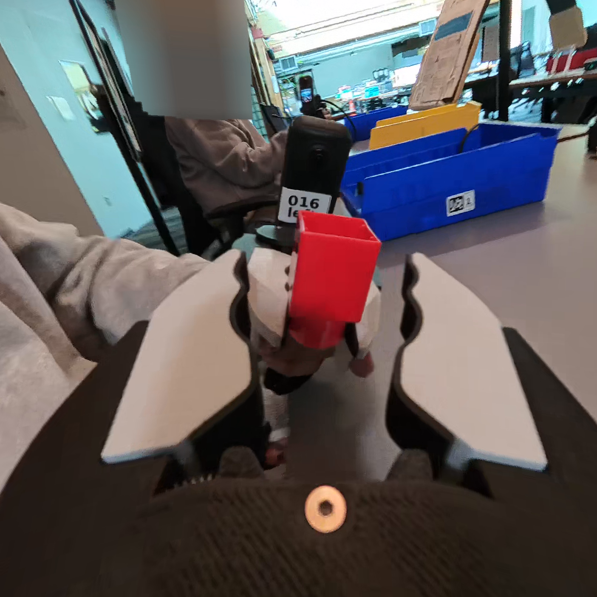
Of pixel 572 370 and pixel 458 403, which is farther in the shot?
pixel 572 370

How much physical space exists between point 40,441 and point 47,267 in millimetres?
357

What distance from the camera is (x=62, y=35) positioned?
3969 mm

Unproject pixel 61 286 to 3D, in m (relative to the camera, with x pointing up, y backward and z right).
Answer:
(0.015, -0.375, -0.238)

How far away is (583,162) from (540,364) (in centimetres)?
73.4

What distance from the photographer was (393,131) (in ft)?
2.851

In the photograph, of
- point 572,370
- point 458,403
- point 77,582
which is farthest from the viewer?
point 572,370

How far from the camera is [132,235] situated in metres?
4.460

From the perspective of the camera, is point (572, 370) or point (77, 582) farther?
point (572, 370)

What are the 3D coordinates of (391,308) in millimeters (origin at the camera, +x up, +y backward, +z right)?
(-9, -354, 102)

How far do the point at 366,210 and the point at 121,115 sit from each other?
55.9 centimetres

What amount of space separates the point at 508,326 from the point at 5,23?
16.166 feet

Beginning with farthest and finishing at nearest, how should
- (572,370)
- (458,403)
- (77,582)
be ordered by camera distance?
(572,370), (458,403), (77,582)

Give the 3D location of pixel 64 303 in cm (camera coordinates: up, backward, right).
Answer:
(-0.2, -36.5, -22.8)

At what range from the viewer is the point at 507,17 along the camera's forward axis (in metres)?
1.247

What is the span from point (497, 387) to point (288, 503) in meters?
0.050

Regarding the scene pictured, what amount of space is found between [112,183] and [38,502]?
5.096m

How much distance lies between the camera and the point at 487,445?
0.063 meters

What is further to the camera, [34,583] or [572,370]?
[572,370]

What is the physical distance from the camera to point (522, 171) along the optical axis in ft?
1.447

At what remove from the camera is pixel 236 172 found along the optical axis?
1.076 meters

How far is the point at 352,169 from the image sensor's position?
2.064 feet

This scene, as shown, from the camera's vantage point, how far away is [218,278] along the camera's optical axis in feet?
0.363
